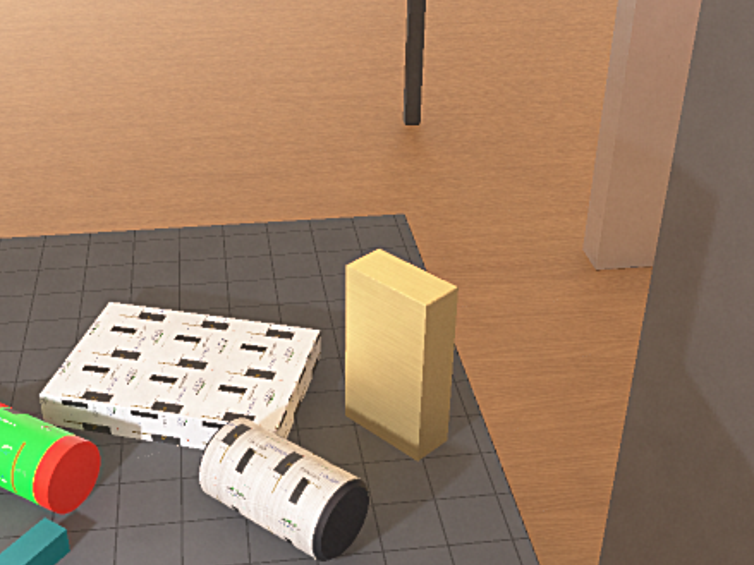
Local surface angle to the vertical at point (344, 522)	0°
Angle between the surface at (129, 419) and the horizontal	90°
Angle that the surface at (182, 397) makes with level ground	0°
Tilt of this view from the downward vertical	58°
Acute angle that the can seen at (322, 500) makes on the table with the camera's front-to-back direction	54°
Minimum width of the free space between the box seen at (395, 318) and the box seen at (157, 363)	4.2cm
